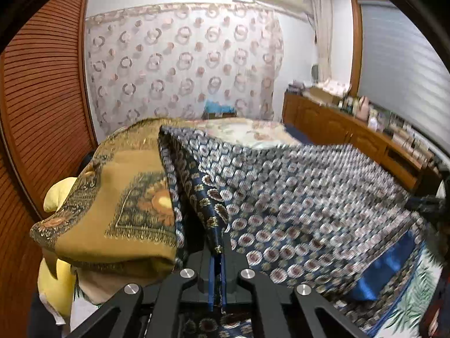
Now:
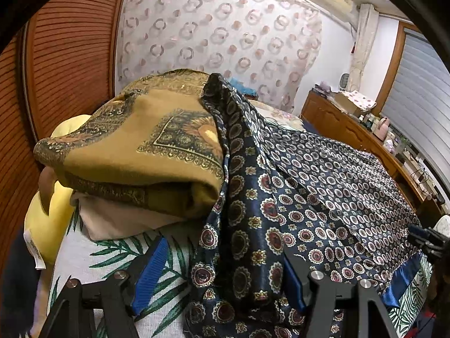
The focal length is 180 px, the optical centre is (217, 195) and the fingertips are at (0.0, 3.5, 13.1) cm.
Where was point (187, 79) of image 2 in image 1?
[149, 130]
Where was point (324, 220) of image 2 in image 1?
[294, 237]
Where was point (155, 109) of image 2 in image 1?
[118, 180]
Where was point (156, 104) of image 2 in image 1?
[119, 174]
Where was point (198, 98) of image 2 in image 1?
[159, 152]
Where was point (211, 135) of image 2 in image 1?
[164, 202]
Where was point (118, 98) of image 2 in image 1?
[89, 168]
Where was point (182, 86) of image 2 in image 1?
[144, 140]
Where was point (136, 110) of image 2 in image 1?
[103, 183]
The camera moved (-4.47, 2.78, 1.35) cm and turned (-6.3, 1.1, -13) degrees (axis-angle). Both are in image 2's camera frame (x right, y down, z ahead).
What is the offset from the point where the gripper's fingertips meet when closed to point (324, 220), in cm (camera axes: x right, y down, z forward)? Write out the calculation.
Match in image 1: (294, 237)
Lens distortion: too large to triangulate
Estimated depth ≈ 16.8 cm
Right of the camera ≈ 11.6 cm
Down from the camera ≈ 2.7 cm
Offset = (right, down, depth) - fingertips = (11.6, 2.7, 16.8) - (0.0, 3.5, 13.1) = (11.6, -0.8, 3.7) cm
Between the fingers? no
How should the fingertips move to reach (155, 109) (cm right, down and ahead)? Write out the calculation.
Match in image 1: (118, 180)
Lens distortion: too large to triangulate
Estimated depth ≈ 16.8 cm
Right of the camera ≈ -6.6 cm
Down from the camera ≈ -9.2 cm
Offset = (right, down, depth) - fingertips = (-6.6, -9.2, 16.8) - (0.0, 3.5, 13.1) = (-6.6, -12.7, 3.7) cm
Between the fingers? no
